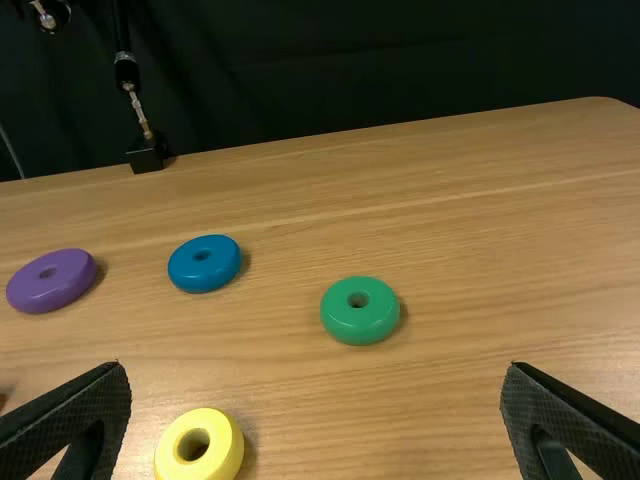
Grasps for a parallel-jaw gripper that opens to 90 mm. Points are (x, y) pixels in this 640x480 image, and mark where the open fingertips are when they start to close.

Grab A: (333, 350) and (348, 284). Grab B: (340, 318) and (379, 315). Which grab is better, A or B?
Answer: A

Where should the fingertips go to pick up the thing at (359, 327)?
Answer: [[307, 320], [413, 313]]

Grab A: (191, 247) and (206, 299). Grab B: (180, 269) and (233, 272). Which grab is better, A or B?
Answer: A

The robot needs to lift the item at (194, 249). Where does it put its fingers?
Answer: [[160, 285], [251, 251]]

